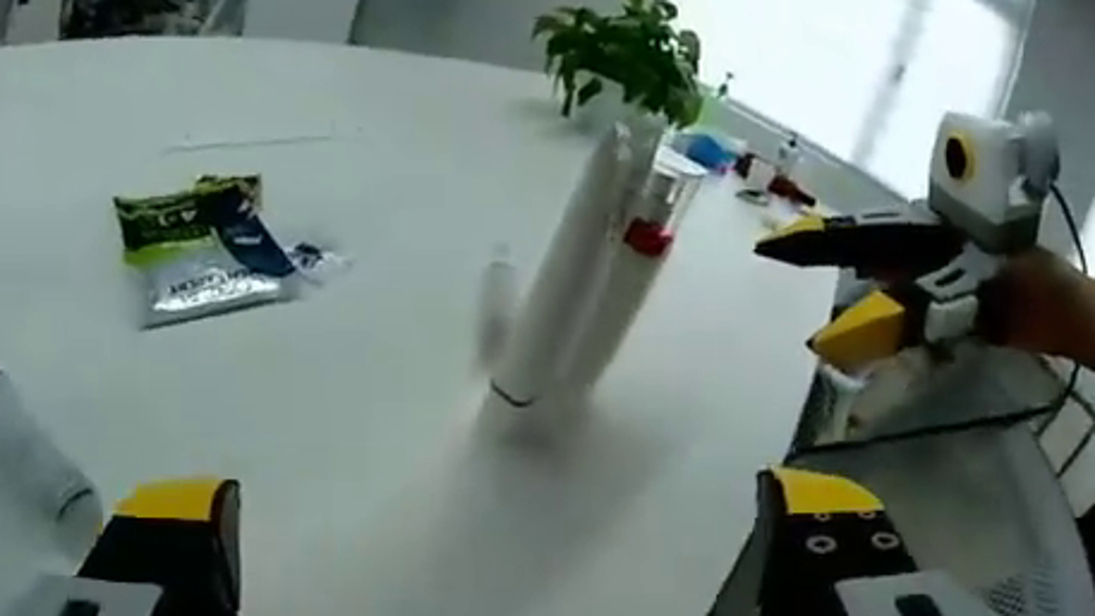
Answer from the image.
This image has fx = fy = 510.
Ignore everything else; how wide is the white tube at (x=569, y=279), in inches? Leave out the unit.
1.1
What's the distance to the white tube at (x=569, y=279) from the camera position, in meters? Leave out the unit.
0.222
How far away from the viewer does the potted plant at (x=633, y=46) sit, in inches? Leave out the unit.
36.9
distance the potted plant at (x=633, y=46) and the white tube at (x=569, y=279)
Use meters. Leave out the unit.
0.862
